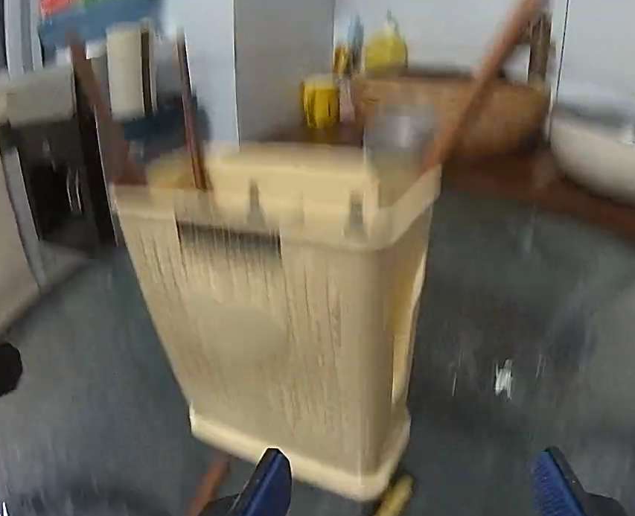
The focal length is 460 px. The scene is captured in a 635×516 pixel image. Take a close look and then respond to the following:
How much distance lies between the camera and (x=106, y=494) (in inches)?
9.28

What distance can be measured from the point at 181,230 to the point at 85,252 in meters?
0.885

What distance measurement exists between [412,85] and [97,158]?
0.599 metres

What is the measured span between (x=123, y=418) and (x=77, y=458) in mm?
46

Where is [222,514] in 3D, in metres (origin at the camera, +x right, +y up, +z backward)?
(-0.021, -0.049, -0.080)

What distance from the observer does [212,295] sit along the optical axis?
0.197m

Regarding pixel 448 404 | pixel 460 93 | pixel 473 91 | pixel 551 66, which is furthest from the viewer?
pixel 551 66

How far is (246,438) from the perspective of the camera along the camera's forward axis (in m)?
0.253

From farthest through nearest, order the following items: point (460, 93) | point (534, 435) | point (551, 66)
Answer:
point (551, 66), point (460, 93), point (534, 435)

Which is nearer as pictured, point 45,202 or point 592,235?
point 592,235

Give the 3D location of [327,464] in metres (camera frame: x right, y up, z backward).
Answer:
(0.002, -0.110, -0.228)

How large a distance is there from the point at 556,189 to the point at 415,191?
23.06 inches

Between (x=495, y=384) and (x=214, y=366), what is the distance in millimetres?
193

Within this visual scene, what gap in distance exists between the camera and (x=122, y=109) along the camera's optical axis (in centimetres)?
78.0

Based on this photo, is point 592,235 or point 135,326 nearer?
point 135,326

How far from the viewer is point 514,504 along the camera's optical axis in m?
0.207

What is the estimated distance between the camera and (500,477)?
22.4 centimetres

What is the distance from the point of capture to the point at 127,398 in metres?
0.310

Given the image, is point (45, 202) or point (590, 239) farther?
point (45, 202)

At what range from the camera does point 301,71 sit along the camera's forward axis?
108.4cm

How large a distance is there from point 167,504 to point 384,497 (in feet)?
0.416

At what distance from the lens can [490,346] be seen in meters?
0.329

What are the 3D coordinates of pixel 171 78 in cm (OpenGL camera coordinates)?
(-34.0, 40.8, -94.5)
